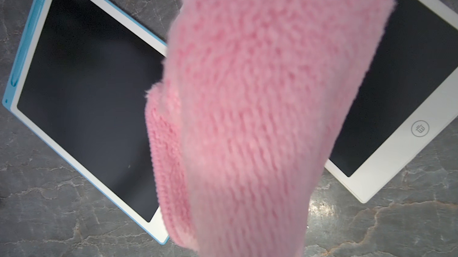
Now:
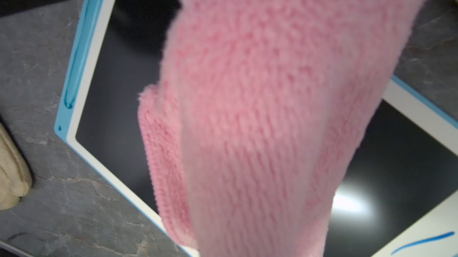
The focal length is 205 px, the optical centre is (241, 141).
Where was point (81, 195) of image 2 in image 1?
[31, 201]
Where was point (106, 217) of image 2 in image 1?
[50, 213]
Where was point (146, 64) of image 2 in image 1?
[63, 104]
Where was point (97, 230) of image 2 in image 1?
[44, 226]
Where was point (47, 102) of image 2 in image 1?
[6, 140]
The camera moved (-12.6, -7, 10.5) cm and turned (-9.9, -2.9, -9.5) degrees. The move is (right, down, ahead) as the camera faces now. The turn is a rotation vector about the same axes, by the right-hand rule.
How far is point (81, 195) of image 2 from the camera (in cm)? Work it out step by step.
Match in image 1: (31, 201)
Lens distortion: small
Without the rotation = (31, 201) rotated by (9.9, 2.9, 9.5) degrees = (51, 130)
Disparity in y = 130 - 195 = -65 px
Pixels from centre = 130 - 141 = -11 px
Depth = (focal length · move down - pixels from centre · move ahead) / disparity = (205 · (-7) - (-11) · 10.5) / (-65) = (-1435 - (-115.5)) / (-65) = -1319.5 / (-65) = 20.3 cm
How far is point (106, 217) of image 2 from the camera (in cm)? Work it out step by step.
Match in image 1: (50, 213)
Lens distortion: small, but non-square pixels can throw off triangulation
Depth by eye ≈ 20.0 cm
